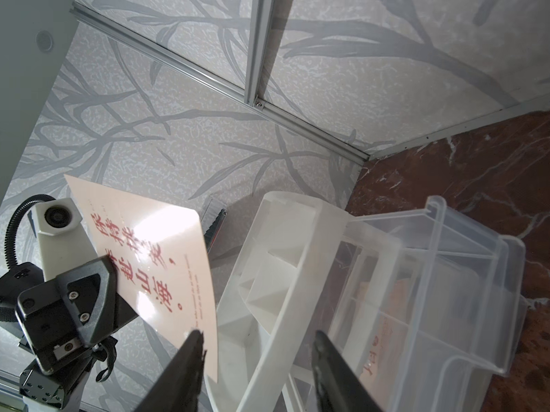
point 91,32 z-depth (inches) ... 25.1
point 254,21 z-depth (inches) ... 14.7
point 184,222 z-depth (inches) ... 3.7
point 452,181 z-depth (inches) ... 15.8
